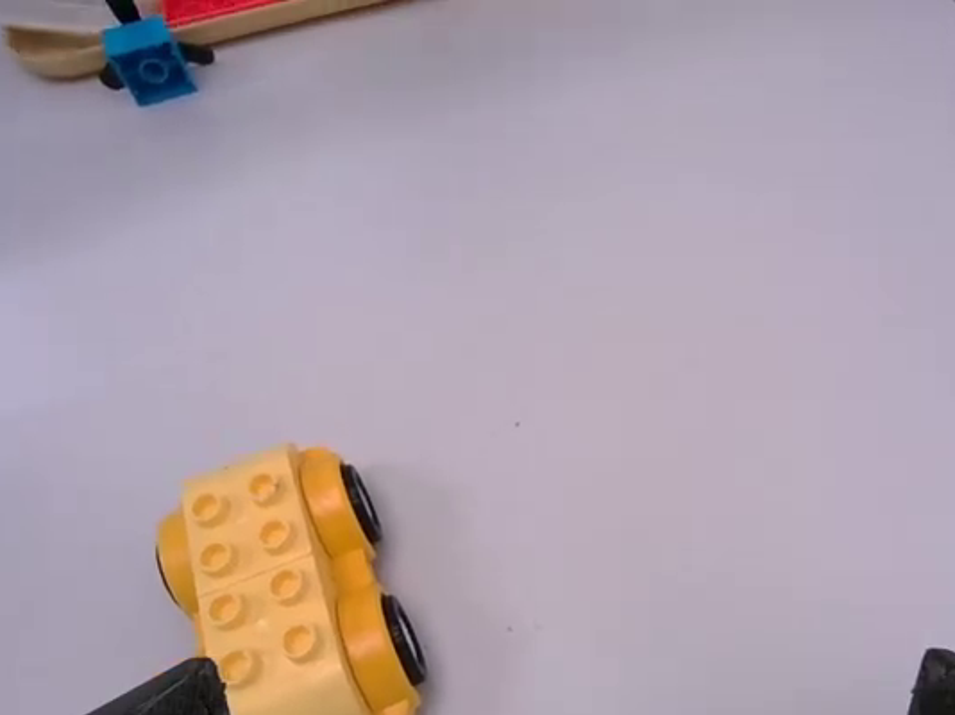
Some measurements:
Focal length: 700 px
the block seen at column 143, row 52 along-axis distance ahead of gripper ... 13.2 in
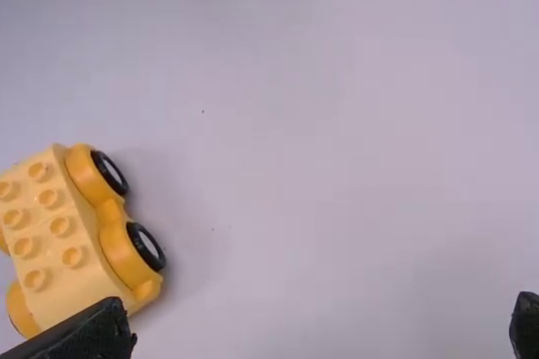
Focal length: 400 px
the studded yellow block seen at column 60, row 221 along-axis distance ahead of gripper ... 2.9 in
